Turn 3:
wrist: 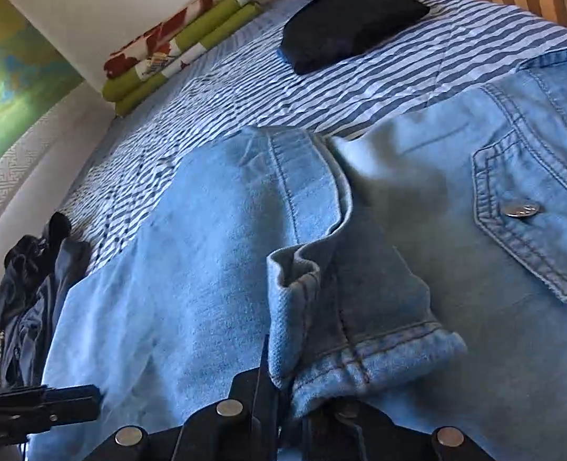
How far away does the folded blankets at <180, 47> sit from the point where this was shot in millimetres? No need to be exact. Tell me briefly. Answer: 1256 millimeters or so.
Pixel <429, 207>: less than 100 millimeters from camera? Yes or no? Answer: No.
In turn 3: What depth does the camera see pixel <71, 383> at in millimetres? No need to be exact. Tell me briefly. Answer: Approximately 246 millimeters.
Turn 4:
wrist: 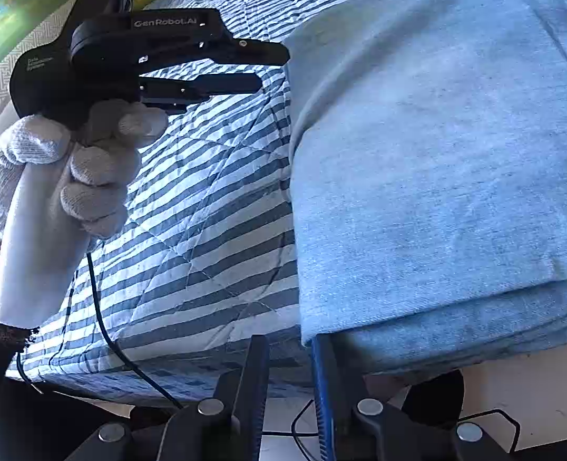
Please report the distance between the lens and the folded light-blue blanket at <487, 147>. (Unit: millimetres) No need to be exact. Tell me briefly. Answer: Its depth is about 118 millimeters.
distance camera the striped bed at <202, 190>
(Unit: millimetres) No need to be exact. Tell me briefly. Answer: About 256 millimeters from the camera.
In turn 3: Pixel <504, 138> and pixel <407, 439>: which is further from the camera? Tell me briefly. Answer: My answer is pixel <504, 138>.
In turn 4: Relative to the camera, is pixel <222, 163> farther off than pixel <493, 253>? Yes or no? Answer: Yes.
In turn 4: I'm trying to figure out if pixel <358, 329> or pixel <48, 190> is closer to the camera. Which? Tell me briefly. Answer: Pixel <358, 329> is nearer.
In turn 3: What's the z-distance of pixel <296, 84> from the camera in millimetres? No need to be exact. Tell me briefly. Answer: The camera is 390 millimeters from pixel <296, 84>.
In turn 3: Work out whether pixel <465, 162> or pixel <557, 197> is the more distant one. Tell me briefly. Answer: Pixel <465, 162>, by depth.
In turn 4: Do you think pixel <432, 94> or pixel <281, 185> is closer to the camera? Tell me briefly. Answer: Pixel <432, 94> is nearer the lens.
